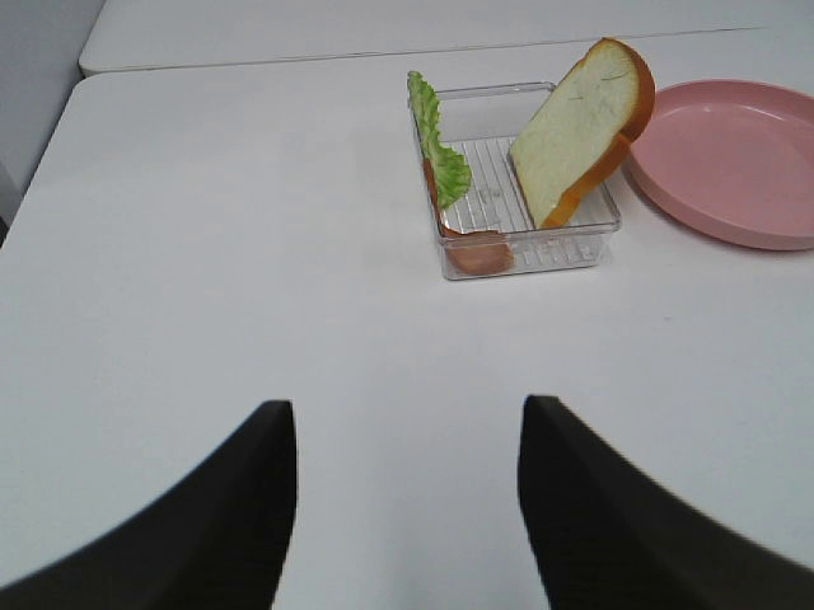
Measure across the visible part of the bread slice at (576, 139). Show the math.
Actual size ≈ 13.3 cm
Opposite edges: (527, 200), (641, 60)
Size in the image = √((641 - 527)² + (200 - 60)²) = 181 px
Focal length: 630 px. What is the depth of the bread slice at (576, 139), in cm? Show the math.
Distance from the camera = focal length · actual size / size in the image = 630 · 13.3 / 181 = 46.3 cm
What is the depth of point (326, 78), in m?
0.674
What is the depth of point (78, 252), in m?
0.508
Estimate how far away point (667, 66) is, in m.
0.671
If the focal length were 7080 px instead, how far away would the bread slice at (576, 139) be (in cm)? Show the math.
Distance from the camera = focal length · actual size / size in the image = 7080 · 13.3 / 181 = 520.2 cm
